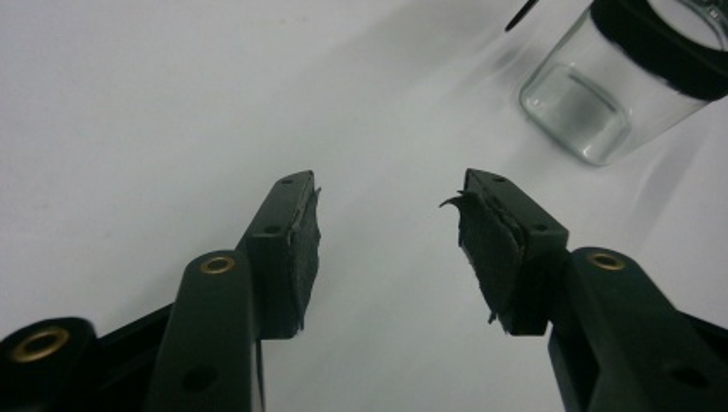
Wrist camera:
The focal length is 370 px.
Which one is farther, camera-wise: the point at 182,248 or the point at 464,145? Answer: The point at 464,145
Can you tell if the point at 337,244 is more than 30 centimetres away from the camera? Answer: No
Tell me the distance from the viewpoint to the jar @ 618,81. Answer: ~18.3 centimetres
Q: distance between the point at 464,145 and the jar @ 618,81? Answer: ~8.0 centimetres
